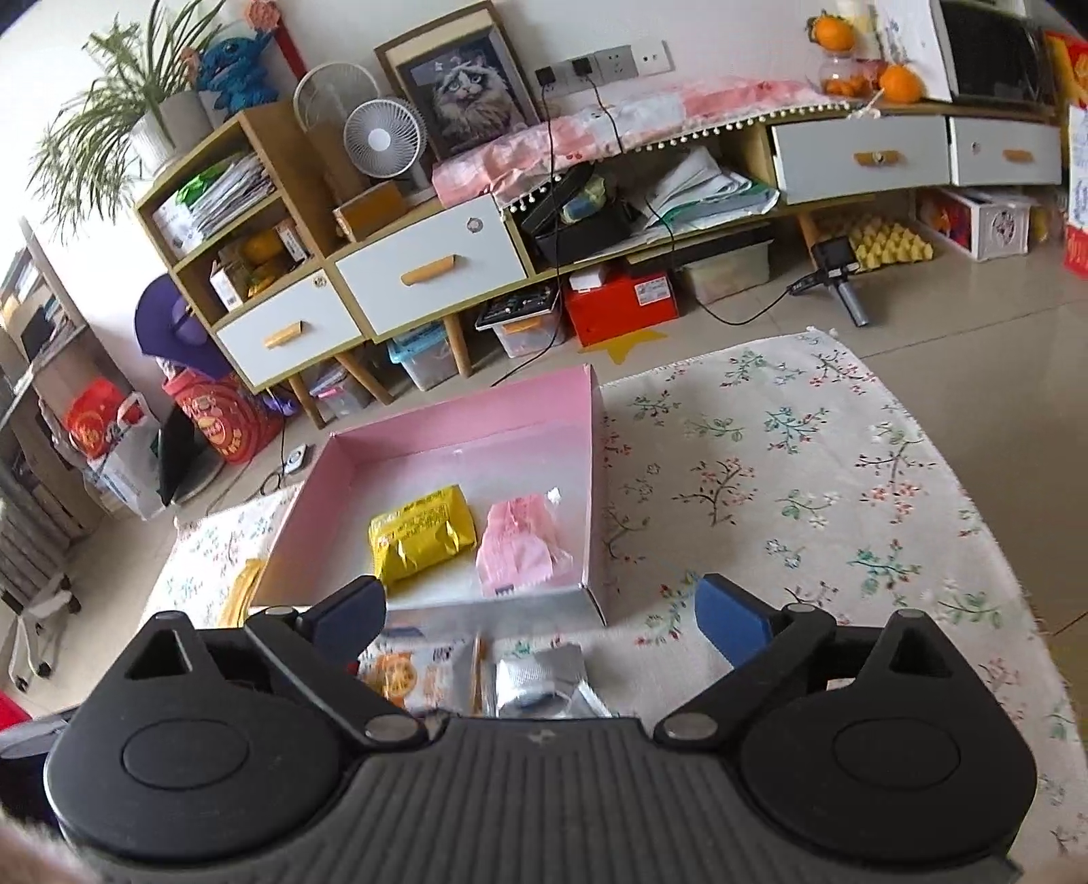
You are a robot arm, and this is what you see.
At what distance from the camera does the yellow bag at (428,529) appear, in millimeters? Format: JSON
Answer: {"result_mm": 328}
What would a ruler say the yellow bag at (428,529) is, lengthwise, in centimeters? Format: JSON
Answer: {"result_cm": 7.5}
